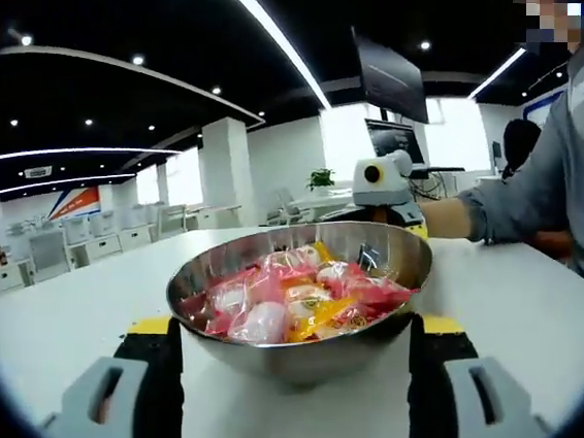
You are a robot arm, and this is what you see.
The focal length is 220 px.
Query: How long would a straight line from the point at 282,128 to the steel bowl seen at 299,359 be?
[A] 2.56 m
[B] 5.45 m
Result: B
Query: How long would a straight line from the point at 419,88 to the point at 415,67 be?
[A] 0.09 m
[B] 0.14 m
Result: B
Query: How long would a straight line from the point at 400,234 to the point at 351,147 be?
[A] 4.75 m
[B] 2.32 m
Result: A
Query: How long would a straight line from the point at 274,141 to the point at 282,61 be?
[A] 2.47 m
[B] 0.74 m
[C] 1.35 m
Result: A
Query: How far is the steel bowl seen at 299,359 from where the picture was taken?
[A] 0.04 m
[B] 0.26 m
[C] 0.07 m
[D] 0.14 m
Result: C
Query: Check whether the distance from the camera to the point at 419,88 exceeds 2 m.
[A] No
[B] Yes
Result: A
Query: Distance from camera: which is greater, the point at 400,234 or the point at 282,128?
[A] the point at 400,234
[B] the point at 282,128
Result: B
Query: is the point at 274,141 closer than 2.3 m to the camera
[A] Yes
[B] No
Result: B
